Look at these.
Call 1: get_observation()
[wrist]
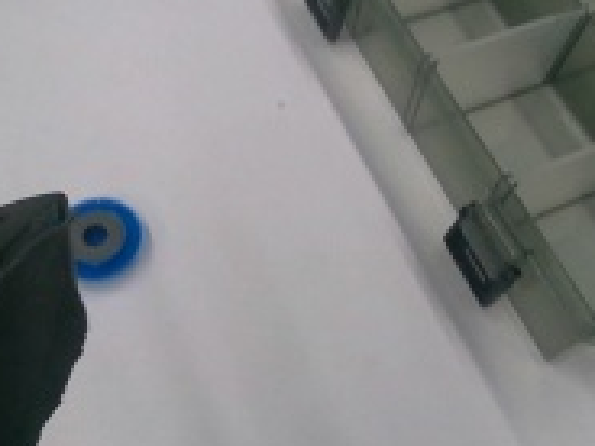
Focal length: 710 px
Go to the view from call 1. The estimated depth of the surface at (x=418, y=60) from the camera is twenty-three centimetres.
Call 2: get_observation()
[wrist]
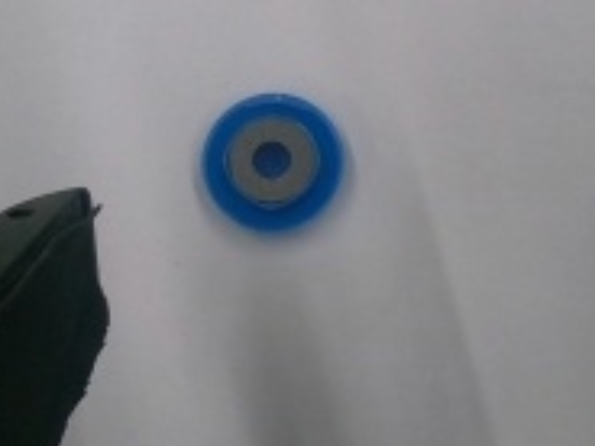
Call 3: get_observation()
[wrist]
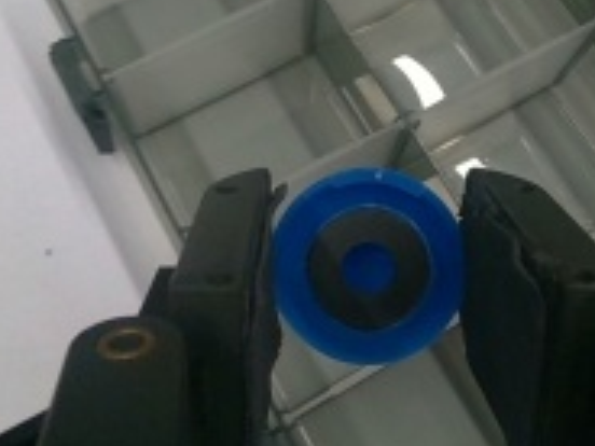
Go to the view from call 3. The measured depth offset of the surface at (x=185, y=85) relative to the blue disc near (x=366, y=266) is eleven centimetres.
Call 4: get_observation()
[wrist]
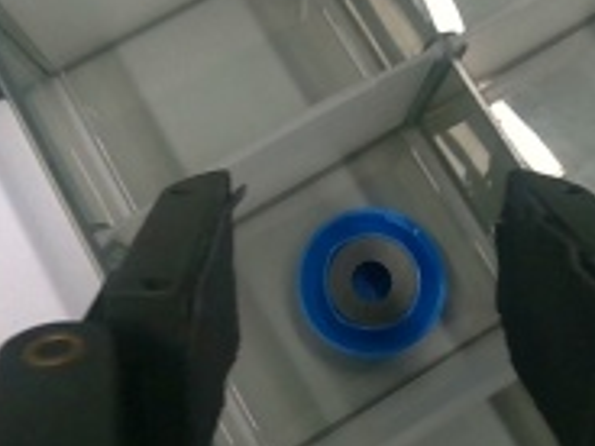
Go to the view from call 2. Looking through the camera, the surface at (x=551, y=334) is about fourteen centimetres away.
